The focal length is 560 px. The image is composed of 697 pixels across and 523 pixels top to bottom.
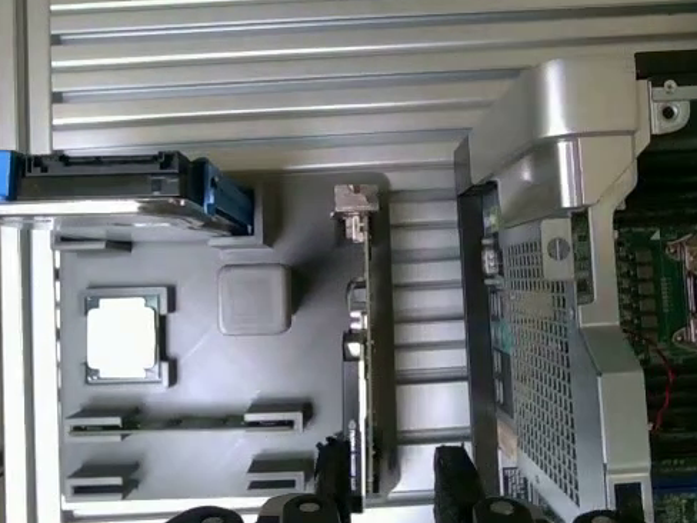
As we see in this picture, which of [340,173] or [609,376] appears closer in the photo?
[609,376]

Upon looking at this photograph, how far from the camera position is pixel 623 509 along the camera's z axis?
202 millimetres

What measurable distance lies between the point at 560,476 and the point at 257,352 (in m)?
0.196

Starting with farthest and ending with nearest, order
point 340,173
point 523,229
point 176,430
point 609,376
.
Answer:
point 340,173, point 176,430, point 523,229, point 609,376

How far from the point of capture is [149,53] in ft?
1.245

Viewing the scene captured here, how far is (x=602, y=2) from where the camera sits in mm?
381

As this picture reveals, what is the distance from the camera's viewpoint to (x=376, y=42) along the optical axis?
1.244ft

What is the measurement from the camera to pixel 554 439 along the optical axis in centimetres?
25.3

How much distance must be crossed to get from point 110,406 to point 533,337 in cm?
26.6

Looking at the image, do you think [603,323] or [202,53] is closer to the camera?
[603,323]

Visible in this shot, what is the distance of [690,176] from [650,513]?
237 mm

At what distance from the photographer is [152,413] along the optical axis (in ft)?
1.198

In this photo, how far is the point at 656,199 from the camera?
0.354 m

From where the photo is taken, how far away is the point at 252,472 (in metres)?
0.347

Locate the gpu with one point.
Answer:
[372,329]

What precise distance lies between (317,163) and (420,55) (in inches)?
4.03

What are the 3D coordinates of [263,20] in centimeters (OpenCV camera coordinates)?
(-5.8, -16.5, 38.0)

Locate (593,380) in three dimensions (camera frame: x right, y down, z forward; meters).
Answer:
(0.090, 0.044, 0.207)
